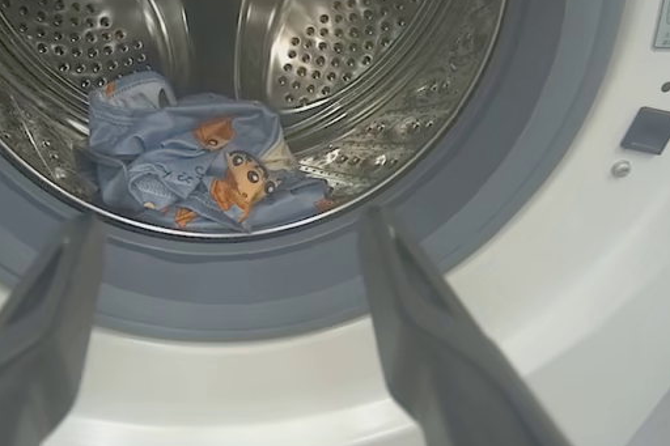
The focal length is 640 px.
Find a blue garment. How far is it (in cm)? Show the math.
Position in the image: (199, 171)
Opposite edges: (89, 129), (328, 199)
Apparent size = √((328 - 89)² + (199 - 129)²) = 249 px
True size ≈ 16.8 cm
Distance = focal length · true size / apparent size = 640 · 16.8 / 249 = 43.2 cm
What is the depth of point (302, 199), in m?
0.409
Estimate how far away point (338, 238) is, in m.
0.366
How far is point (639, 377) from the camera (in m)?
0.363
